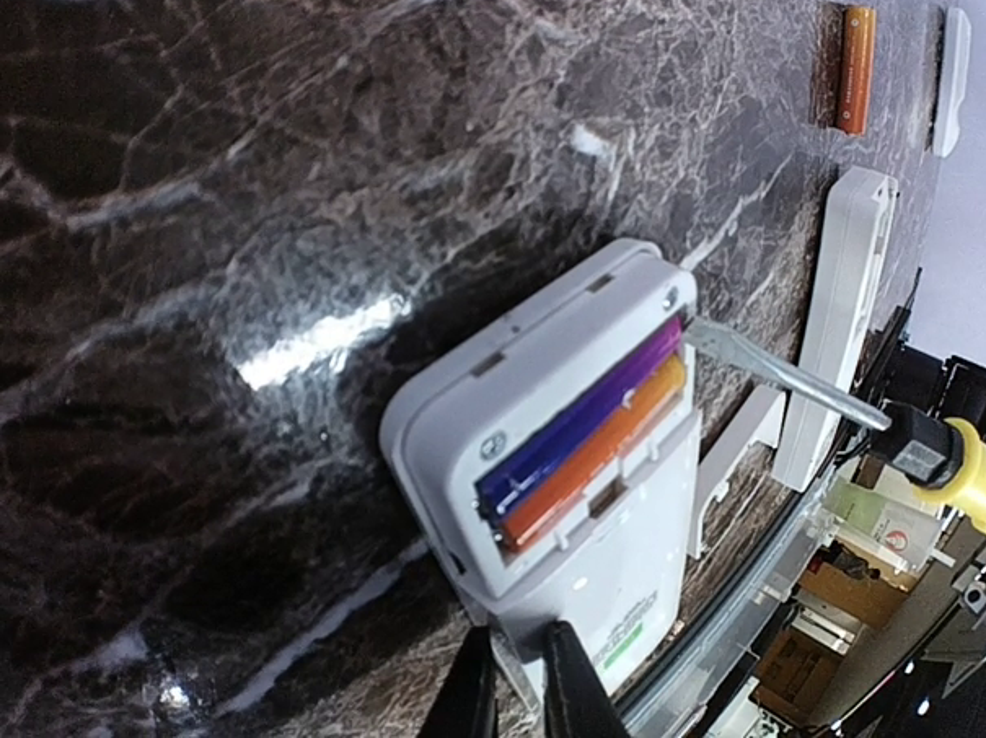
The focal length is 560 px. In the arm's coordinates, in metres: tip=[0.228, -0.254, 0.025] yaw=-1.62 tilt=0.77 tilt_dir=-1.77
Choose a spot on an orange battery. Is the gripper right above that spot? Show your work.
Orange battery: at (523, 527)
Spot straight below the gripper: (521, 645)
Gap right in the picture ≈ -0.001 m
Gap up in the picture ≈ 0.034 m
Picture right, in the arm's axes = (cos(yaw), sin(yaw)) = (cos(-1.62), sin(-1.62)) = (-0.049, -0.999)
Picture up, in the arm's axes = (-sin(yaw), cos(yaw)) = (0.999, -0.049)
Move = gap right · picture right + gap up · picture up = -0.001 · (-0.049, -0.999) + 0.034 · (0.999, -0.049) = (0.034, -0.001) m
Target = tip + move = (0.228, -0.254) + (0.034, -0.001) = (0.262, -0.255) m
Distance to move = √(0.034² + (-0.001)²) = 0.034 m
Lined up (within 0.02 m)? 0.034 ≥ 0.02, so no
